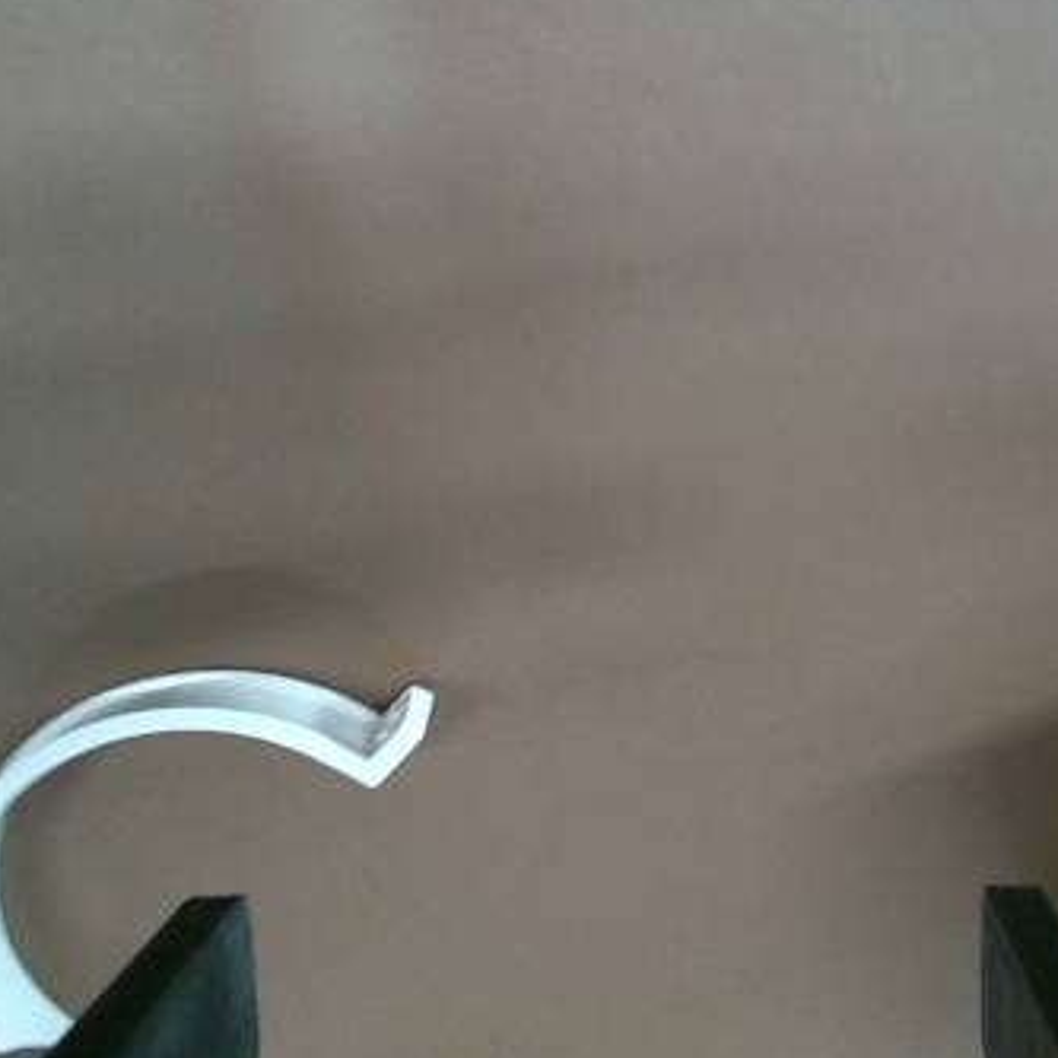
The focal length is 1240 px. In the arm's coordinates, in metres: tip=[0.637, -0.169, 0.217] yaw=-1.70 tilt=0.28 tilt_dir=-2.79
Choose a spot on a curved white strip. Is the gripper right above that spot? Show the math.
Curved white strip: pixel (306, 719)
Spot straight below the gripper: (568, 411)
Gap right in the picture ≈ -0.088 m
Gap up in the picture ≈ -0.091 m
Picture right, in the arm's axes = (cos(yaw), sin(yaw)) = (cos(-1.70), sin(-1.70)) = (-0.129, -0.992)
Picture up, in the arm's axes = (-sin(yaw), cos(yaw)) = (0.992, -0.129)
Move = gap right × picture right + gap up × picture up = -0.088 × (-0.129, -0.992) + (-0.091) × (0.992, -0.129) = (-0.079, 0.099) m
Target = tip + move = (0.637, -0.169) + (-0.079, 0.099) = (0.558, -0.070) m
Distance to move = √((-0.079)² + 0.099²) = 0.127 m
Lined up (within 0.02 m)? 0.127 ≥ 0.02, so no
